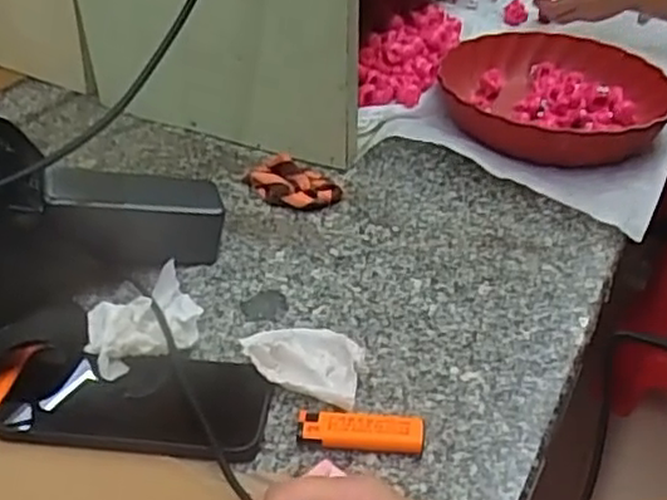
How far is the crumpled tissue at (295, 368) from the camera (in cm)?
54.0
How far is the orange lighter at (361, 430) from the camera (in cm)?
49.8
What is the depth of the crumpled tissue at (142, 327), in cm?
55.6
